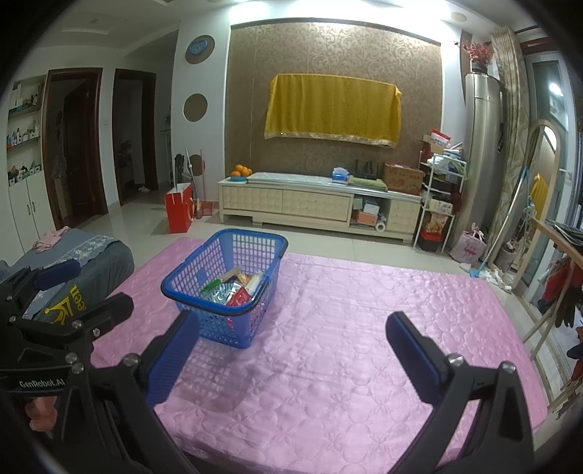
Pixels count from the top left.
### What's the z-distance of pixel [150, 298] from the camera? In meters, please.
0.46 meters

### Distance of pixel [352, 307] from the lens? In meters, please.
0.49 meters

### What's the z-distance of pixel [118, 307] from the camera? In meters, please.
0.10 meters

